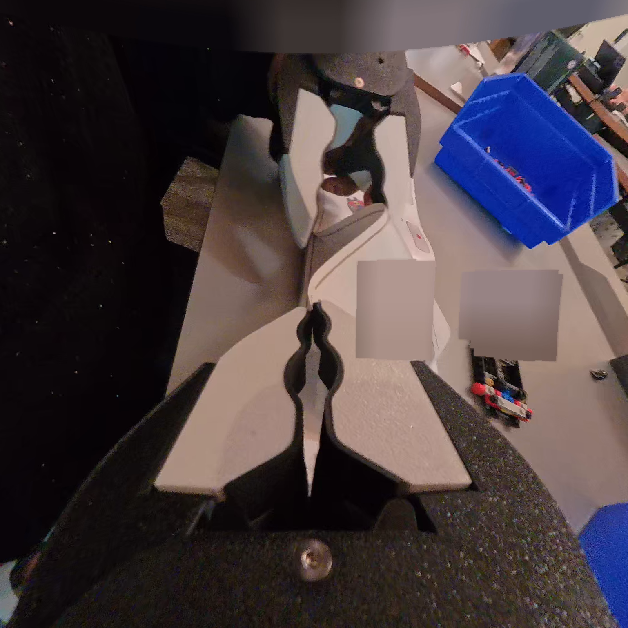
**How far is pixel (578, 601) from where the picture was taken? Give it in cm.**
4.5 cm

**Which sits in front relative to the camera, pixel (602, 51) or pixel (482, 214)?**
pixel (482, 214)

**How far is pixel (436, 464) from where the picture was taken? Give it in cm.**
6.5 cm

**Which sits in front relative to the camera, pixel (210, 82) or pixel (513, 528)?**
pixel (513, 528)

